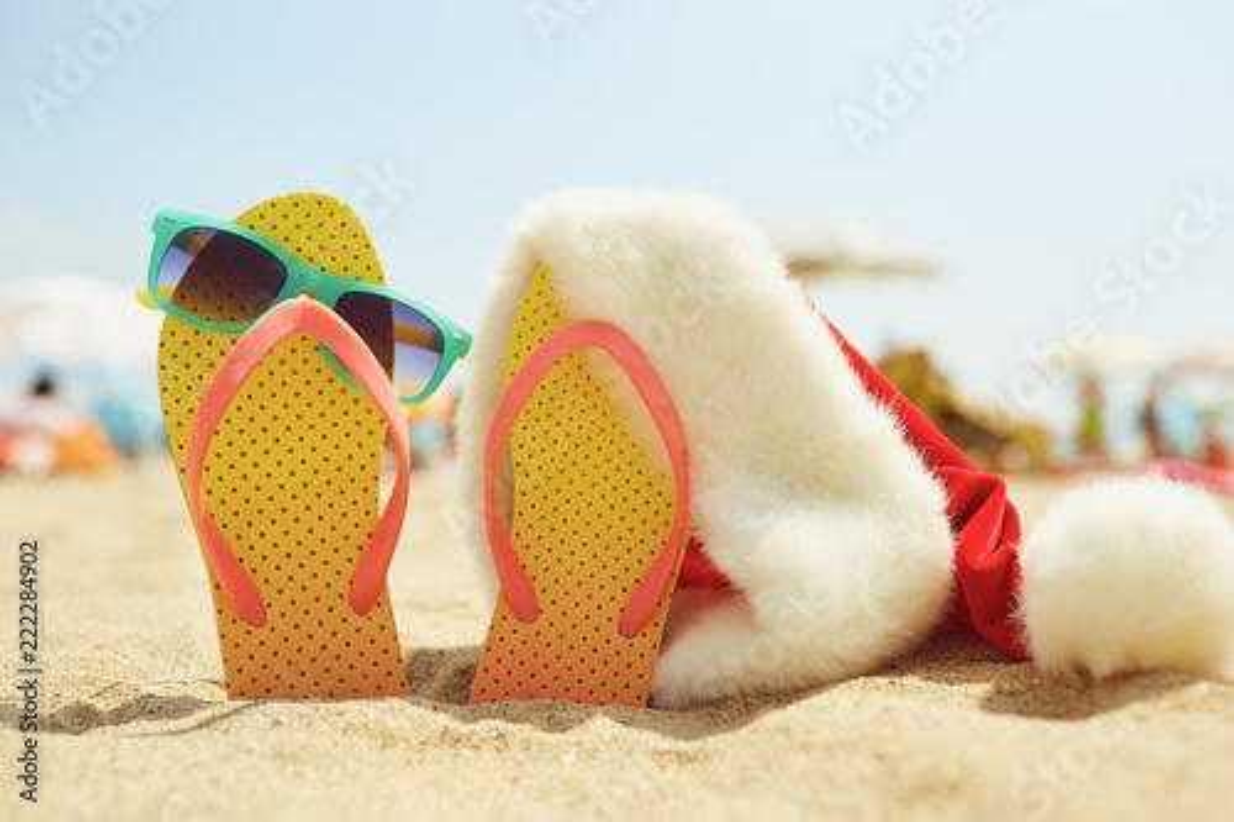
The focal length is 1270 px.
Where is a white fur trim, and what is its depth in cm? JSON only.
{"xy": [746, 435], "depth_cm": 53.6}
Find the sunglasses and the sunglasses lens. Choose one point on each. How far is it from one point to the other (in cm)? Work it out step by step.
Sunglasses: pixel (272, 277), depth ≈ 55.4 cm
Sunglasses lens: pixel (220, 275), depth ≈ 54.8 cm
Gap in the image plane ≈ 2.1 cm
Depth gap = 55.4 - 54.8 = 0.6 cm
Distance = sqrt(gap in the image plane^2 + depth gap^2) = sqrt(2.1^2 + 0.6^2) = 2.2 cm
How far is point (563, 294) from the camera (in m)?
0.561
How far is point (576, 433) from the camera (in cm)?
56.3
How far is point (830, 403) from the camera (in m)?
0.534
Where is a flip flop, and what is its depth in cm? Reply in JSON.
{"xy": [287, 487], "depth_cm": 54.4}
